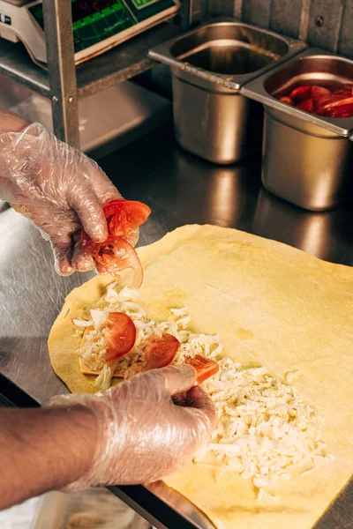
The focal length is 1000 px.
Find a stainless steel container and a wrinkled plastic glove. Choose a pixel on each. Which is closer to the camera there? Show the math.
Stainless steel container: pixel (220, 85), depth ~ 138.1 cm
Wrinkled plastic glove: pixel (145, 427), depth ~ 98.1 cm
Comparison: 98.1 < 138.1
Answer: wrinkled plastic glove
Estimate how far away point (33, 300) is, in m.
1.26
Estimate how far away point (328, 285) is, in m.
1.27
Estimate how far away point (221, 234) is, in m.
1.36
